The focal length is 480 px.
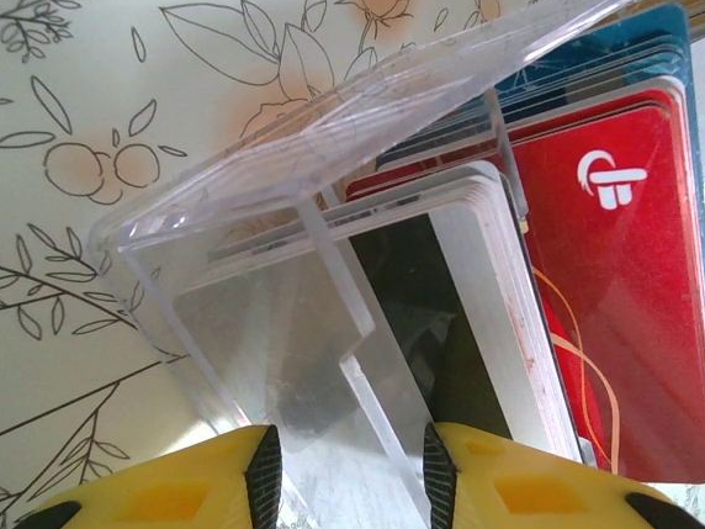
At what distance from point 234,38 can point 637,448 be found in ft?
0.404

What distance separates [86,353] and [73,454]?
0.74 inches

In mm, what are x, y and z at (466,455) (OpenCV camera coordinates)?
(18, 30, 75)

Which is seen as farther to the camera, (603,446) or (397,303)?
(603,446)

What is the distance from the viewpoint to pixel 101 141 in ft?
0.276

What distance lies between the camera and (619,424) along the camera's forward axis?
0.343 feet

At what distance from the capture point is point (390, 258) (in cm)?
7.5

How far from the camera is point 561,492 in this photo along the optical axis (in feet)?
0.221

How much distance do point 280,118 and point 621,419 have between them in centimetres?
9.9

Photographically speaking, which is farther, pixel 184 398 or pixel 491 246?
pixel 184 398

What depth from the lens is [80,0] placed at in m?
0.081

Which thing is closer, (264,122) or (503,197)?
(503,197)

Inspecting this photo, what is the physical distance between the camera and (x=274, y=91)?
0.105 meters

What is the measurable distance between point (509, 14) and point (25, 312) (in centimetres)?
15.8

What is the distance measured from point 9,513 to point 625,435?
4.78 inches

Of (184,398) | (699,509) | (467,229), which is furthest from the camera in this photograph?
(699,509)

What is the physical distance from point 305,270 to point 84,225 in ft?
0.137

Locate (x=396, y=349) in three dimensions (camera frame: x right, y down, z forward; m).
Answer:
(0.008, 0.015, 0.084)

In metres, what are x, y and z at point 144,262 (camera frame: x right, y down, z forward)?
(-0.039, 0.000, 0.089)

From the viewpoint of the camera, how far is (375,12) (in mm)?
122

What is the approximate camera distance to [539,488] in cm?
6.9

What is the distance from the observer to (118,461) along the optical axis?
0.090 meters

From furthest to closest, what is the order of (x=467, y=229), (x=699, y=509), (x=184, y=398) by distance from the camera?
(x=699, y=509)
(x=184, y=398)
(x=467, y=229)
